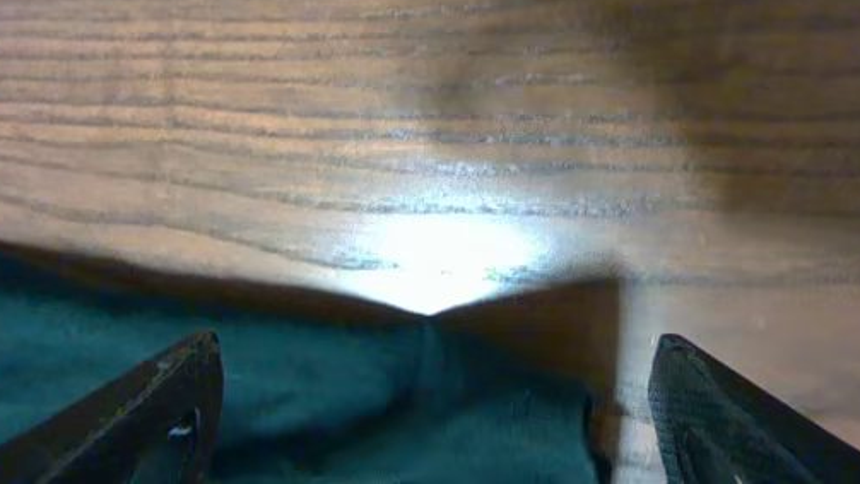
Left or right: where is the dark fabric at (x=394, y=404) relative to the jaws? left
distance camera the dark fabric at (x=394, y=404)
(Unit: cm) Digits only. 15.3
